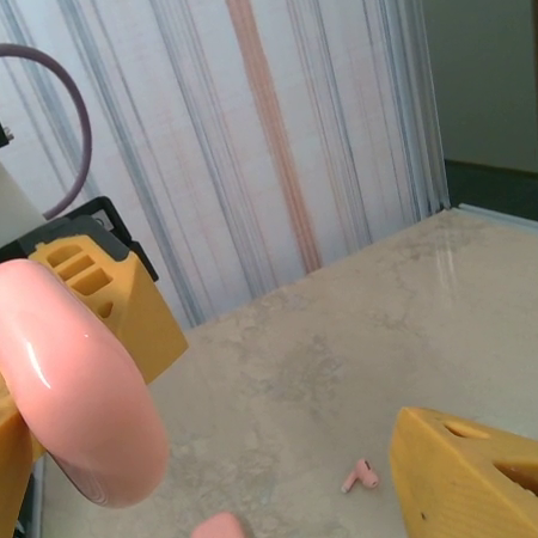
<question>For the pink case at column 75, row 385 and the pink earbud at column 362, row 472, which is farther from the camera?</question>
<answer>The pink earbud</answer>
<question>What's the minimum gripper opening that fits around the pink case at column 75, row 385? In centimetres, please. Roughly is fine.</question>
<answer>~2 cm</answer>
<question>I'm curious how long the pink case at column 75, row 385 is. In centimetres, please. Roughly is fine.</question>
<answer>~6 cm</answer>
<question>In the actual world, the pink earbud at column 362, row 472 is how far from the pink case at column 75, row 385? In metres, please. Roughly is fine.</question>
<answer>~0.38 m</answer>
